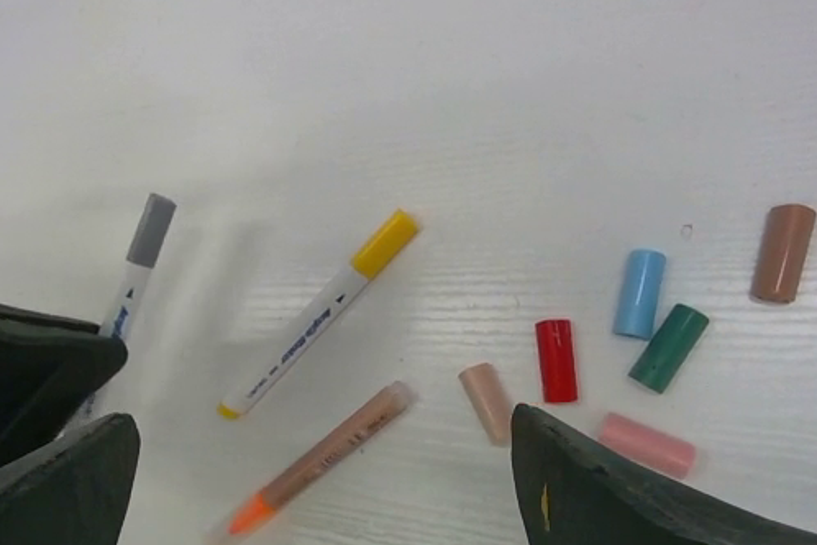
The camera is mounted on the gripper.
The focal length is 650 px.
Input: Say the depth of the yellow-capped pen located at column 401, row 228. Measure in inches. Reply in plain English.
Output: It's 10.4 inches away.
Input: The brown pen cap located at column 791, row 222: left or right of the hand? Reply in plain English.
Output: The brown pen cap located at column 791, row 222? right.
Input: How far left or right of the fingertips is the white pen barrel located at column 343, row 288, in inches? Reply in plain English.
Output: About 0.2 inches to the right, I think.
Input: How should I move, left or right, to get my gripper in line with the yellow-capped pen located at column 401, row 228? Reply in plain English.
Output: I'd say right.
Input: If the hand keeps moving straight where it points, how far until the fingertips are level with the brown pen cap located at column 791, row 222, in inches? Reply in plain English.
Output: 3.1 inches or so.
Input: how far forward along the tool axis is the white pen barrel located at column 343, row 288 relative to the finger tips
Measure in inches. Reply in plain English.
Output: Still 4.4 inches.
